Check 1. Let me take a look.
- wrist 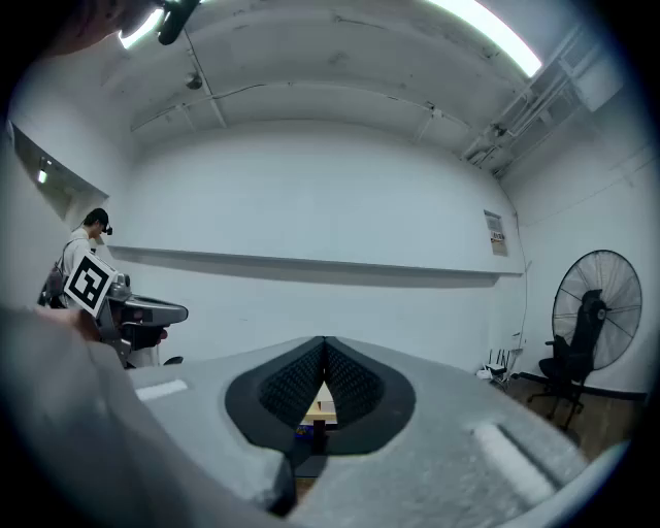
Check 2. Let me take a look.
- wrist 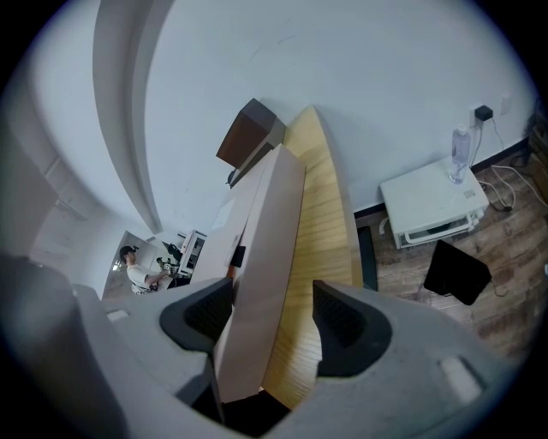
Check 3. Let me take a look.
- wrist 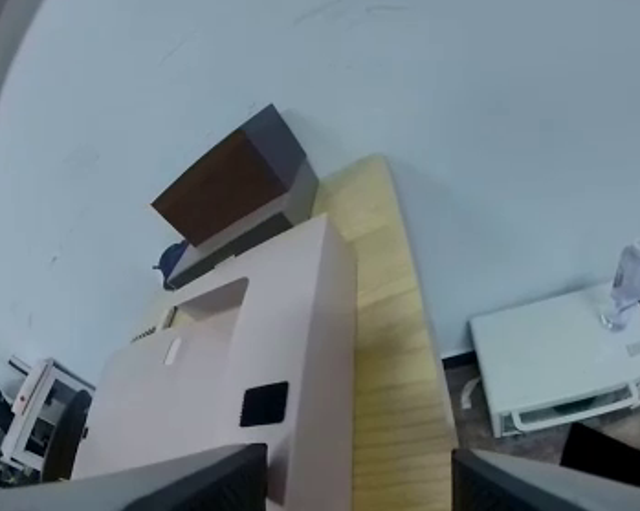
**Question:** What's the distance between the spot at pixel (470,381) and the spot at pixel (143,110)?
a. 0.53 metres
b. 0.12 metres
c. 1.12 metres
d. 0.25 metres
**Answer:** c.

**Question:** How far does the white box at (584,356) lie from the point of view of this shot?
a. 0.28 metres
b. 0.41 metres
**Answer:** b.

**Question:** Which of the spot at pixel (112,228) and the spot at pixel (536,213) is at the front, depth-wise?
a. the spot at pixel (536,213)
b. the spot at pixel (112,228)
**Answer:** a.

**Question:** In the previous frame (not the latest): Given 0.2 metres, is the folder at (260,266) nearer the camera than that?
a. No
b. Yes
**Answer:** b.

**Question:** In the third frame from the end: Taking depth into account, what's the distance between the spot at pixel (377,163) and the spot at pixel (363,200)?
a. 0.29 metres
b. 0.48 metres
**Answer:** b.

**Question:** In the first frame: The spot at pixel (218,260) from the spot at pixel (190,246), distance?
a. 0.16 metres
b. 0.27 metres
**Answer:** b.

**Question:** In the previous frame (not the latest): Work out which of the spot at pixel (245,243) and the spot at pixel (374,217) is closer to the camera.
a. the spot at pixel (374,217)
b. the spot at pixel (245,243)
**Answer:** b.

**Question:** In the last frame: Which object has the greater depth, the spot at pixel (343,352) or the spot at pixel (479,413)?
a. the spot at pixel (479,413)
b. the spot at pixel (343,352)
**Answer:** a.

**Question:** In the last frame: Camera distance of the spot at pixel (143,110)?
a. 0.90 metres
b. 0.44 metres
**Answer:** b.

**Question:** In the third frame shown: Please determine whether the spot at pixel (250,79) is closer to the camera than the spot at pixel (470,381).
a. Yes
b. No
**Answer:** a.

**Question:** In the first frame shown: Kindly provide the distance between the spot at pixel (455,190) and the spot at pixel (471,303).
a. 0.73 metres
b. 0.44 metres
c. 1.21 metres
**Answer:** c.

